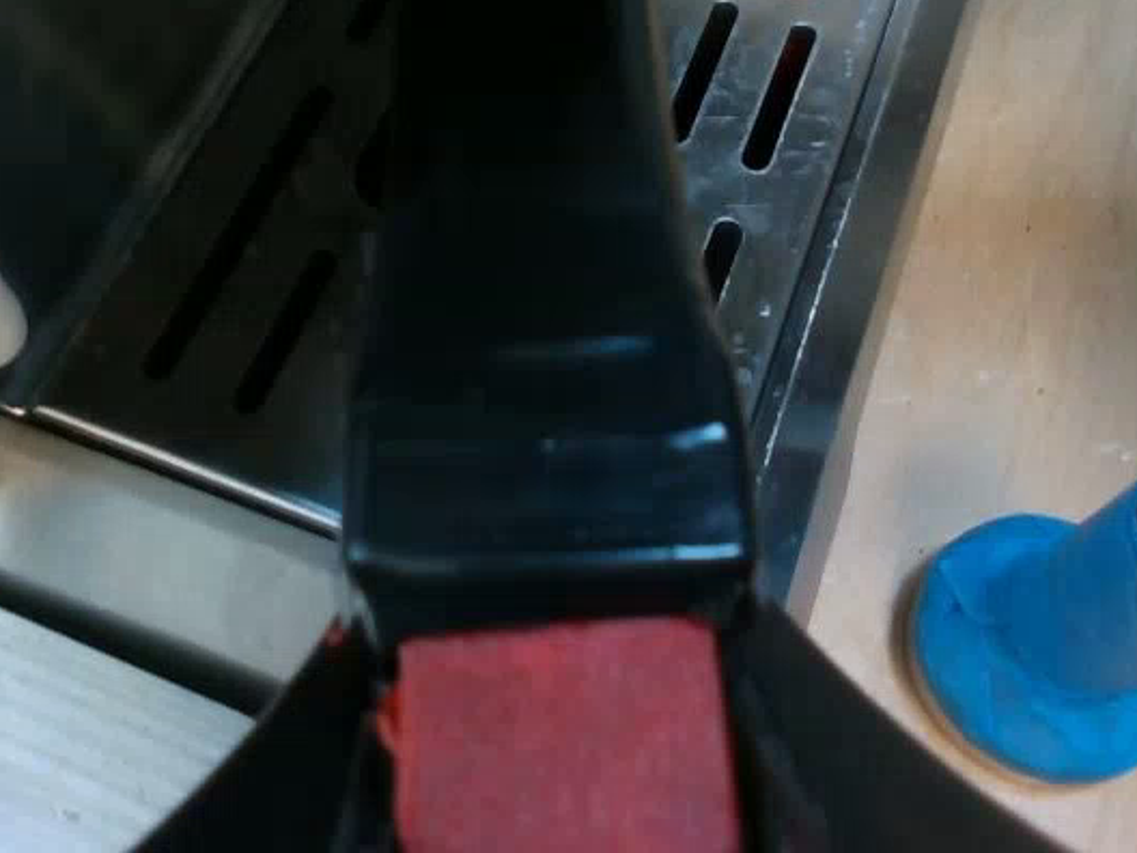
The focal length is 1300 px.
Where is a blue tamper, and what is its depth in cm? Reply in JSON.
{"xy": [1051, 647], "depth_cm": 22.5}
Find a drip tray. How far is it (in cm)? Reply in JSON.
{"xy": [804, 57], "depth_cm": 25.3}
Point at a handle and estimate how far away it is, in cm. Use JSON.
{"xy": [524, 250], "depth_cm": 8.9}
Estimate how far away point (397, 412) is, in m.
0.081
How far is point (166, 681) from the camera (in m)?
0.195
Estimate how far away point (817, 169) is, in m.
0.239
